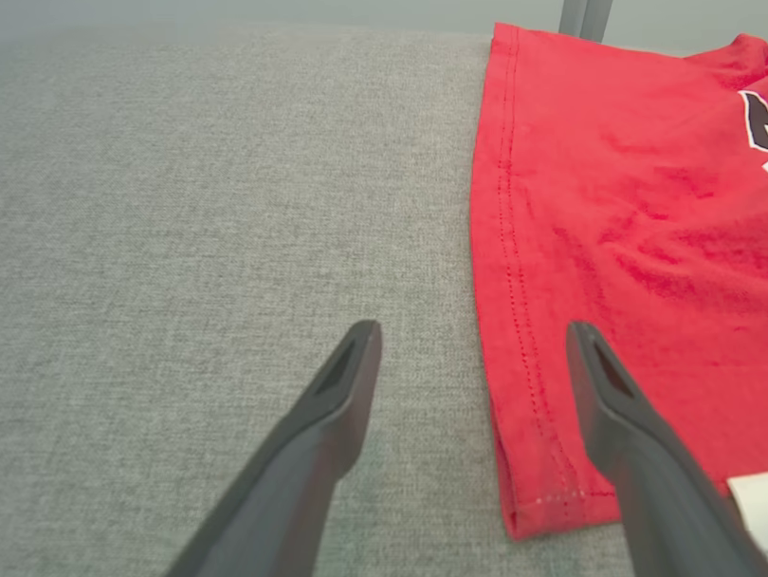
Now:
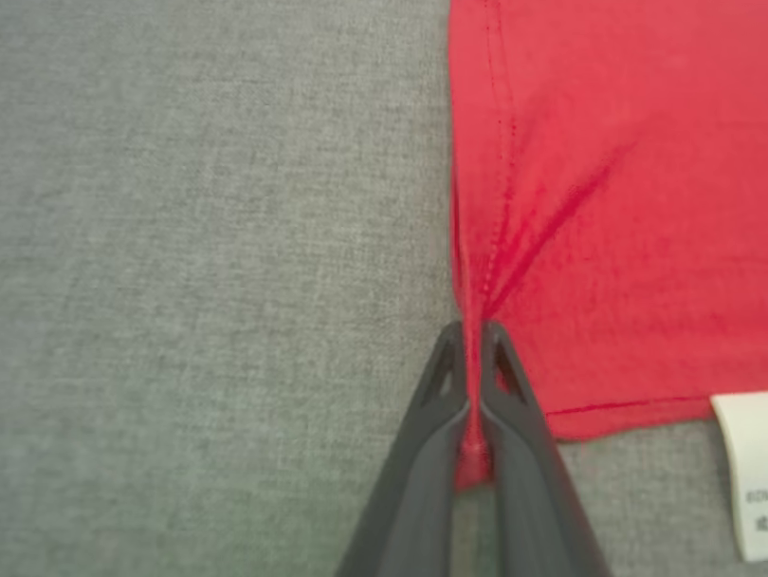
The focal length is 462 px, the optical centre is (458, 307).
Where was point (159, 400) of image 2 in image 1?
[119, 538]
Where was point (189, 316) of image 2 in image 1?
[146, 465]
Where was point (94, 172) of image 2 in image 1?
[77, 341]
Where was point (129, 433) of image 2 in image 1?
[93, 567]
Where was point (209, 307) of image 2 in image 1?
[163, 456]
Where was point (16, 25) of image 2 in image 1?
[19, 204]
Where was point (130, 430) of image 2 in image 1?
[94, 564]
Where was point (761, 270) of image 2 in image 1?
hidden
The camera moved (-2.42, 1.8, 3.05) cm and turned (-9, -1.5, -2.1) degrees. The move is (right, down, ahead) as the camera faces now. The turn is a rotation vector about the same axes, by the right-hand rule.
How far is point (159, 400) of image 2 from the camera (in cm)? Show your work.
Match in image 1: (119, 538)
Lens distortion: too large to triangulate
Depth by eye: about 9.0 cm
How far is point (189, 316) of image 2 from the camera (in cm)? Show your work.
Match in image 1: (146, 465)
Lens distortion: too large to triangulate
Depth by eye: about 9.8 cm
